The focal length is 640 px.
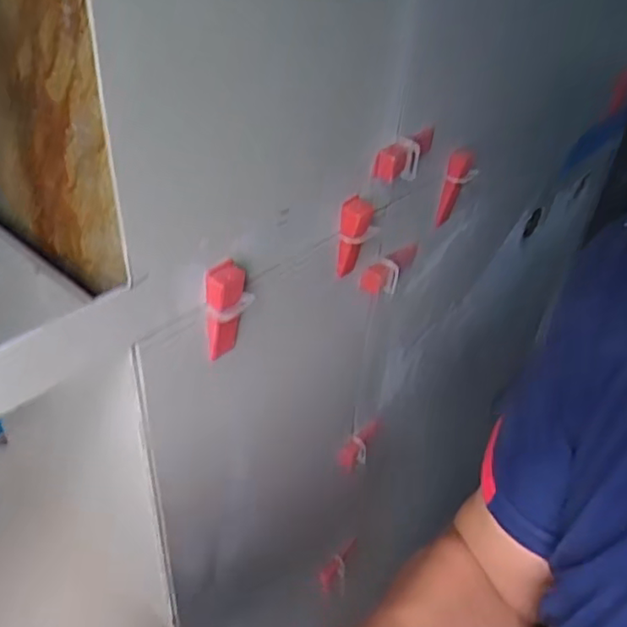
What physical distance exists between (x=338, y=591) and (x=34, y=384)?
64.8cm

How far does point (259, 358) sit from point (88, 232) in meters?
0.27

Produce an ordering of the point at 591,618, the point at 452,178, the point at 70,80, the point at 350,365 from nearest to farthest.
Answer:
the point at 591,618 → the point at 70,80 → the point at 452,178 → the point at 350,365

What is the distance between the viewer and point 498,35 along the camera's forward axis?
0.58m

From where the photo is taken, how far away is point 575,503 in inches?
11.85

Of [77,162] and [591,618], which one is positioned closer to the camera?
[591,618]

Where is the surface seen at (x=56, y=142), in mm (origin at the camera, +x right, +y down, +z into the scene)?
(-156, -104, 389)

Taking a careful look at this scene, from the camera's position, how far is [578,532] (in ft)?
0.98

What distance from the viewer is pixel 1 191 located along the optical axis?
0.48 m

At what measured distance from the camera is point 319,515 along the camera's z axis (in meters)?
0.77

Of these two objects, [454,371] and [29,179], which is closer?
[29,179]

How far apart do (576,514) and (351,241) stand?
0.818ft

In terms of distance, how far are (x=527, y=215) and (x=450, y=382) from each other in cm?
23.3

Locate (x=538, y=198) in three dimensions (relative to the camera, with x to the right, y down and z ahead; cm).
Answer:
(28.4, -14.6, 80.8)

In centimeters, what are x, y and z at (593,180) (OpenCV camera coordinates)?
(41.3, -19.6, 94.5)

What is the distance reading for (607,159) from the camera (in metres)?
0.94

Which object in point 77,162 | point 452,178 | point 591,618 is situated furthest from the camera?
point 452,178

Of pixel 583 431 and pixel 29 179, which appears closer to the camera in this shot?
pixel 583 431

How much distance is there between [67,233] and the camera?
17.10 inches

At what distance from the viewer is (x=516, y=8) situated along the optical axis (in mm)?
574

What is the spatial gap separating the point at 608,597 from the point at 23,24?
40.9 cm

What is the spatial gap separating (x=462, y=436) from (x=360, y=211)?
0.53 metres

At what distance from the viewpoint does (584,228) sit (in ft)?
3.22
